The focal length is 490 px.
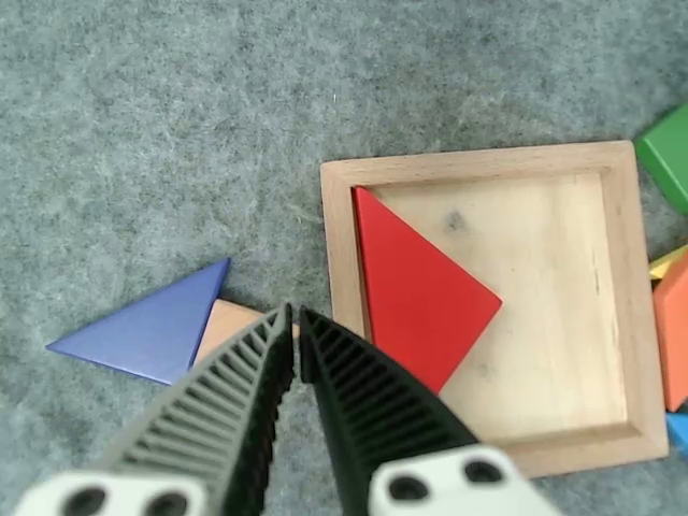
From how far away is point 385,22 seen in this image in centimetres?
16.4

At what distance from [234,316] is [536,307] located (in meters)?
0.100

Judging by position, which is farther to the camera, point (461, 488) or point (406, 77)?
point (406, 77)

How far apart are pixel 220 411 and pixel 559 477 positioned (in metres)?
0.135

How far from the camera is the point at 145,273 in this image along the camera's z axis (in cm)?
15.8

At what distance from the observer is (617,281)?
165mm

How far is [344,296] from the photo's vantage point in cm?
15.7

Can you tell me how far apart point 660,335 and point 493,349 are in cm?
5.6

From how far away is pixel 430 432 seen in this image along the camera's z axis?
8.4cm

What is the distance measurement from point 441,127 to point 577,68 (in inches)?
2.04

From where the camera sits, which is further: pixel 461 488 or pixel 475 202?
pixel 475 202

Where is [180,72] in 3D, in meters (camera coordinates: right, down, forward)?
(-0.050, -0.059, 0.159)

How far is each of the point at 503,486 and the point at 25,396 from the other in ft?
0.486

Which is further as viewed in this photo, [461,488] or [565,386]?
[565,386]

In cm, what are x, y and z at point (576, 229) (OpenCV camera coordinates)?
(8.2, -0.8, 16.6)

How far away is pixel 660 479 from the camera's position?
6.78 inches

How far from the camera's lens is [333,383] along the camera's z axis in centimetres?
9.8

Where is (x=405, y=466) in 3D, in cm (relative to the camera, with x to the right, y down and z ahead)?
(1.1, 3.1, 7.3)

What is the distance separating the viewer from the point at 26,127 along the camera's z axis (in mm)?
156

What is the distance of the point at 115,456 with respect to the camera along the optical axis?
0.078m

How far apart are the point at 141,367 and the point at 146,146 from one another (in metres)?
0.070
